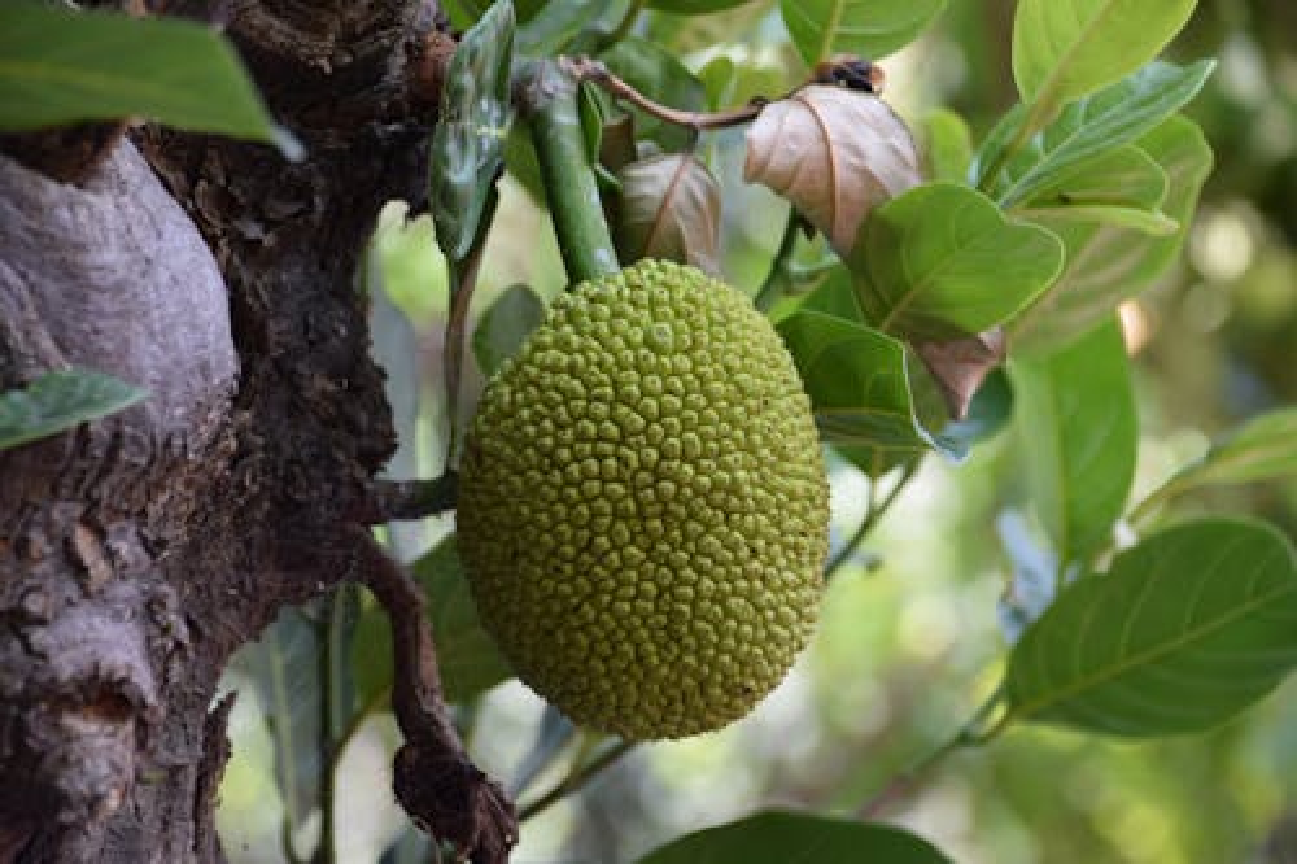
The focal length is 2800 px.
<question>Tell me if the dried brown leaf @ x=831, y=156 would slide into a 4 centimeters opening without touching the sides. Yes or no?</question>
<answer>No.</answer>
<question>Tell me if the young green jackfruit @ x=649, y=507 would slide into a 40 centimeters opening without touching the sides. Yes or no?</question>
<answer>Yes.</answer>
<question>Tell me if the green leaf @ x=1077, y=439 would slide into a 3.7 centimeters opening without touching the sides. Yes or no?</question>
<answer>No.</answer>
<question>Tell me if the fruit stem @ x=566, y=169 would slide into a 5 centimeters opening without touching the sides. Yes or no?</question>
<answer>Yes.</answer>
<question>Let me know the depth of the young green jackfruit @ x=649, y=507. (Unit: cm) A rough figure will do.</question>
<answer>131 centimeters.</answer>
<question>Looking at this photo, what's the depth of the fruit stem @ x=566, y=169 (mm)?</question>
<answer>1390 millimeters.</answer>
